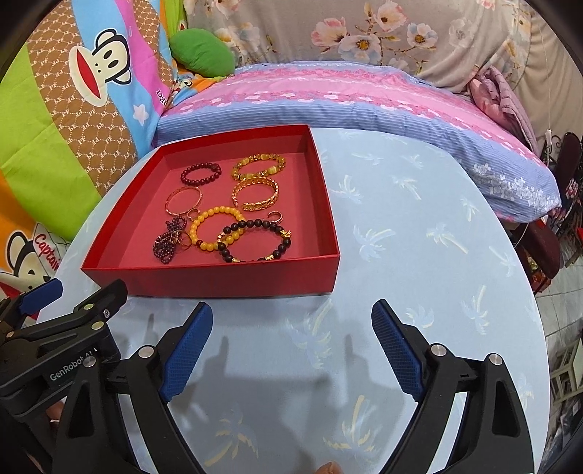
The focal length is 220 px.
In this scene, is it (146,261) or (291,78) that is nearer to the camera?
(146,261)

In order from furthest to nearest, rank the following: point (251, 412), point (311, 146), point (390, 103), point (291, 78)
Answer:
point (291, 78), point (390, 103), point (311, 146), point (251, 412)

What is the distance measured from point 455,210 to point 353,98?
1.235ft

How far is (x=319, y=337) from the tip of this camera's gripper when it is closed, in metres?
0.048

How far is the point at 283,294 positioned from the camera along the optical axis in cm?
17.5

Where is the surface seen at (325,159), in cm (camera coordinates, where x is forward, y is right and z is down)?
(31.3, 4.9, -12.7)

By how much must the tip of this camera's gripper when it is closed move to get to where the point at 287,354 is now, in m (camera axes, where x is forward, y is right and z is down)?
(0.023, -0.005, 0.043)

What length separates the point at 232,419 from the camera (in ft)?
0.395

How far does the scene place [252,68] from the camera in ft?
2.788

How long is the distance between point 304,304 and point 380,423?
11.3cm

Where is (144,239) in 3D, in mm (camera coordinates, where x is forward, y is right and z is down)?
(230, -177, -7)

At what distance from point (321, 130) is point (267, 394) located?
415mm

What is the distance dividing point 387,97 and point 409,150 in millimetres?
285

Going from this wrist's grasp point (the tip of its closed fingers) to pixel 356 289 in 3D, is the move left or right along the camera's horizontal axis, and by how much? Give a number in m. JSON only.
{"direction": "right", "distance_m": 0.053}

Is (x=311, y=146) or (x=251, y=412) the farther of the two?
(x=311, y=146)

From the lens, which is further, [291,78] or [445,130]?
[291,78]

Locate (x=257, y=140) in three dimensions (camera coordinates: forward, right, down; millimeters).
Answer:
(307, -52, -155)

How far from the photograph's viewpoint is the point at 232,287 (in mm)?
165

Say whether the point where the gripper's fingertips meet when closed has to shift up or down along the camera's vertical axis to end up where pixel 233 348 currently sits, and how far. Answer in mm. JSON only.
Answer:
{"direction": "down", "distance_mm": 42}

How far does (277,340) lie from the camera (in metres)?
0.160

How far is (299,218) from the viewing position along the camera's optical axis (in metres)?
0.235

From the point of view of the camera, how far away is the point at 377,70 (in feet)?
2.547

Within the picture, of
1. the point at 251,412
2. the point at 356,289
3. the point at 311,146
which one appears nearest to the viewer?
the point at 251,412

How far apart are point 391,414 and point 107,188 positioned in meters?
0.541

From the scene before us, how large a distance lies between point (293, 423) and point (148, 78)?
2.409 feet

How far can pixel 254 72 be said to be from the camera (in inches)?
30.64

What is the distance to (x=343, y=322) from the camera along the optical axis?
0.541 feet
